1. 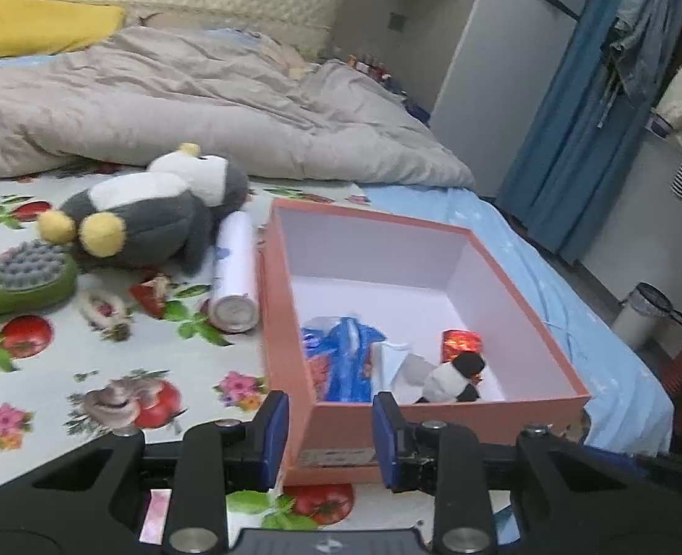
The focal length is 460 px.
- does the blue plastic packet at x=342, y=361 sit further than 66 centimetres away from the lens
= no
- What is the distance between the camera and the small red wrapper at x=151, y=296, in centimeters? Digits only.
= 51.6
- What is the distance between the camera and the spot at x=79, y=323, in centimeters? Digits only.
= 46.8
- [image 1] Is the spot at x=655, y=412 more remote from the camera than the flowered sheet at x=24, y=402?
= yes
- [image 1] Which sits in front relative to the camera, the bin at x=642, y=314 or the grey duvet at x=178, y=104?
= grey duvet
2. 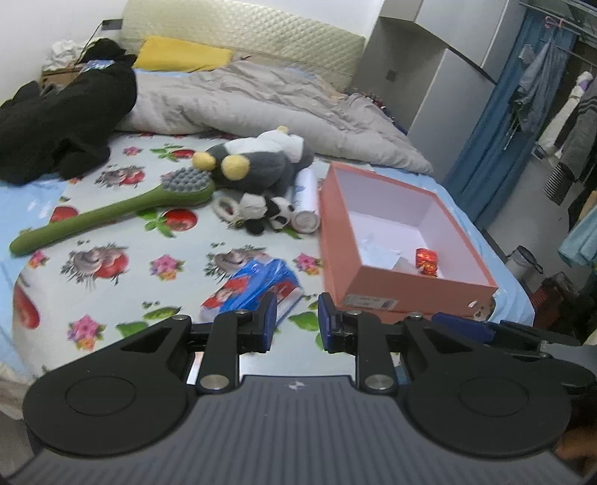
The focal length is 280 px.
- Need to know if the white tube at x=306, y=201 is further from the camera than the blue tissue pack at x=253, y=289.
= yes
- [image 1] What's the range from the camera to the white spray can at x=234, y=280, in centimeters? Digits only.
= 53.4
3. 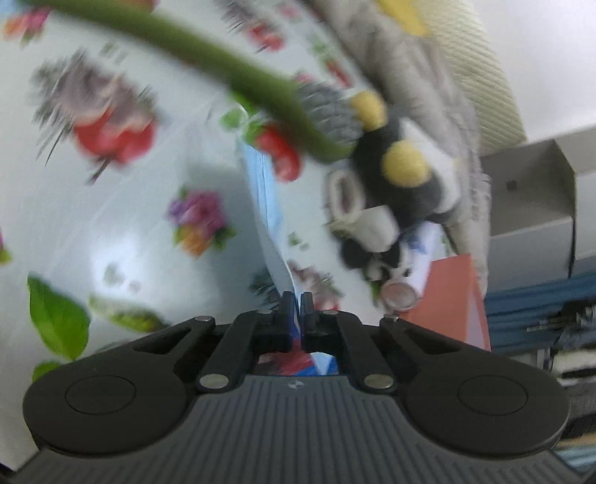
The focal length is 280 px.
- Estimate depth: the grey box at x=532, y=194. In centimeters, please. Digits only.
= 157.5
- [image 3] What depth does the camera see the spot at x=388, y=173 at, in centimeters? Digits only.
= 29.1
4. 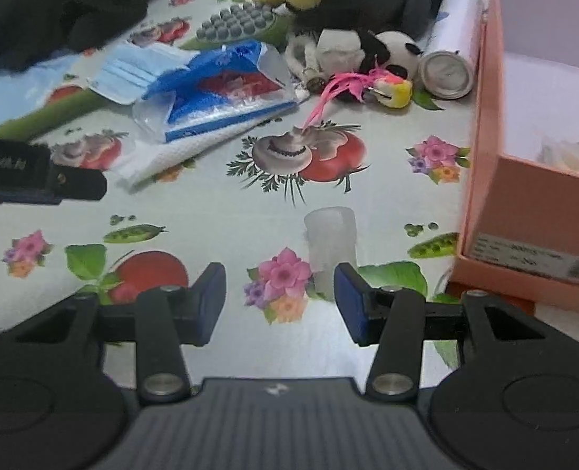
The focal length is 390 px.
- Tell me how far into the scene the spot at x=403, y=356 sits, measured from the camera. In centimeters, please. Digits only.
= 7.5
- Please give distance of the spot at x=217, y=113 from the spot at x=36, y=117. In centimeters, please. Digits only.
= 26.8
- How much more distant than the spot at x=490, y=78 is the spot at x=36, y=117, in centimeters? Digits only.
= 16.6
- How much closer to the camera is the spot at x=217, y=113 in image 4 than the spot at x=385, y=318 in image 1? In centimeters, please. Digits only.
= 28.3
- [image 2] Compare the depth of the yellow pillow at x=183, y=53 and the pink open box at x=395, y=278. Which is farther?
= yellow pillow
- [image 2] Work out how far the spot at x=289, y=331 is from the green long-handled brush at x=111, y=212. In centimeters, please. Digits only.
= 37.8
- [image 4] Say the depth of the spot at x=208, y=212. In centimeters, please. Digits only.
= 32.2
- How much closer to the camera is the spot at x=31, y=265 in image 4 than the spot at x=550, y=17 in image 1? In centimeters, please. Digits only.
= 160.2
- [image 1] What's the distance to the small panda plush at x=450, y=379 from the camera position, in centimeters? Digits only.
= 48.0
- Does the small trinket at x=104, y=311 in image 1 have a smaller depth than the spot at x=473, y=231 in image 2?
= yes
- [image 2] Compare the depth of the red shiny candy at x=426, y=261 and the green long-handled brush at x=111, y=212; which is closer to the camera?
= green long-handled brush
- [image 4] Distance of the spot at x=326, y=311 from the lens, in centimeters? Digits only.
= 25.9
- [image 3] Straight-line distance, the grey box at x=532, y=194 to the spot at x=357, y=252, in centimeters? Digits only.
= 219.4
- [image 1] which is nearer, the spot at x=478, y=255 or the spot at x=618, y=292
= spot at x=478, y=255
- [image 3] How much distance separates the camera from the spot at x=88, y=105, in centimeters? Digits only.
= 14.4
